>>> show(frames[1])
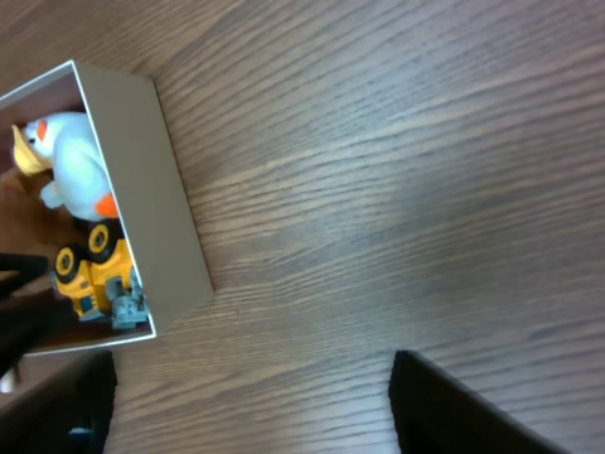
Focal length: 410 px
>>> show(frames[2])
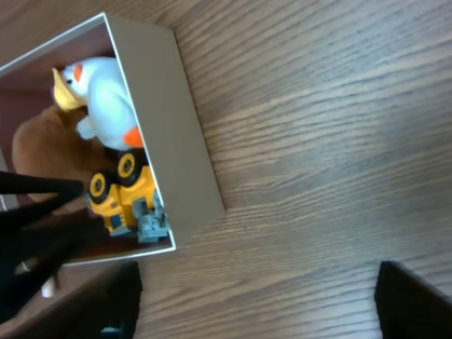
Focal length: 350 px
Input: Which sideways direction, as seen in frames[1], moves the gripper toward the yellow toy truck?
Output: left
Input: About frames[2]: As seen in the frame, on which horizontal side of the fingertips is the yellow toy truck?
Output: left
